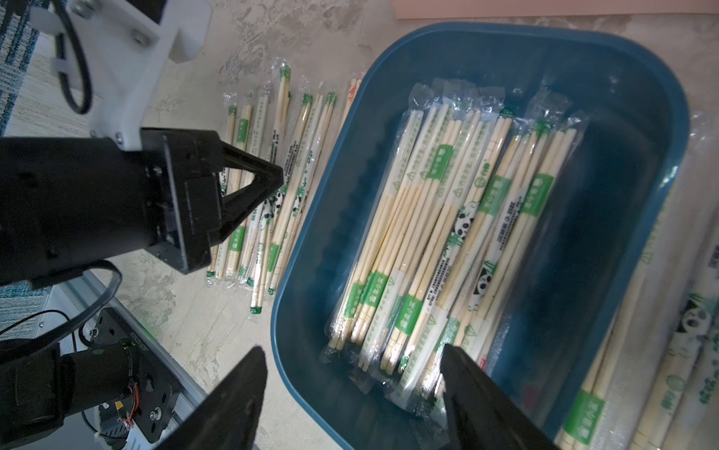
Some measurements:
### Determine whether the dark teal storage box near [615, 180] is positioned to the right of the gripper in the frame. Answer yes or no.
yes

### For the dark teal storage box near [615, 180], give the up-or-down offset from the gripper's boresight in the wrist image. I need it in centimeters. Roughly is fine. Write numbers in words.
up by four centimetres

